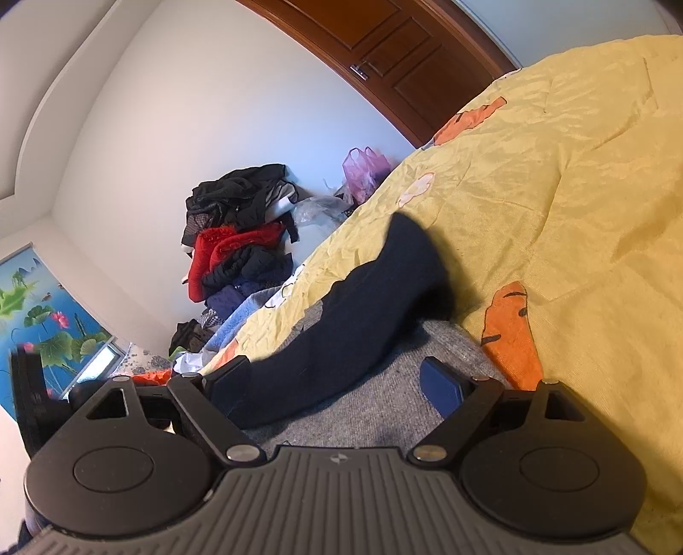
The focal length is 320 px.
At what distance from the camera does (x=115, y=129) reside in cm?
195.1

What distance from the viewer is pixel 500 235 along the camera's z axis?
18.3 centimetres

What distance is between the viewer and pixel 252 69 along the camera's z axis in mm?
1809

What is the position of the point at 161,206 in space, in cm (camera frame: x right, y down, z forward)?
(-142.4, -65.0, 224.2)

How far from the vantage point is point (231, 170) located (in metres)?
2.132

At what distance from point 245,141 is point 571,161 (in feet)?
7.425

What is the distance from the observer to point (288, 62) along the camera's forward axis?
1.793 metres

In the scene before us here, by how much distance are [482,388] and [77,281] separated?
10.611 feet

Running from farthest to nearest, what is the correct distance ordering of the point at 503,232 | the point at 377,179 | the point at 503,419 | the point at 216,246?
1. the point at 377,179
2. the point at 216,246
3. the point at 503,232
4. the point at 503,419

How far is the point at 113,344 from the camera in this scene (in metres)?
2.197

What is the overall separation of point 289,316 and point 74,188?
3135 millimetres

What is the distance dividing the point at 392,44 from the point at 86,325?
320.7 cm

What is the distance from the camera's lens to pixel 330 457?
0.190 feet

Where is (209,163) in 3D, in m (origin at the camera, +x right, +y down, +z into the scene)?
(-0.956, -0.914, 2.108)

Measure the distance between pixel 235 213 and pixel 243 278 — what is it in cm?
46.2

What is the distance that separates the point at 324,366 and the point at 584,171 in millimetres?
220

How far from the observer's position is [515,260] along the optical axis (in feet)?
0.515

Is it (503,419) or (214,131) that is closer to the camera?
(503,419)

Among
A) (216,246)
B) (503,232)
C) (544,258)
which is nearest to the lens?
(544,258)

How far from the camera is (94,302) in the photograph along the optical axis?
7.374ft

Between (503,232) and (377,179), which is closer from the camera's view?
(503,232)

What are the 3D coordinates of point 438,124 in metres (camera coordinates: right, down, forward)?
(0.687, -1.119, 1.914)

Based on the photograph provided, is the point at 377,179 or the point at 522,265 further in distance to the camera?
the point at 377,179
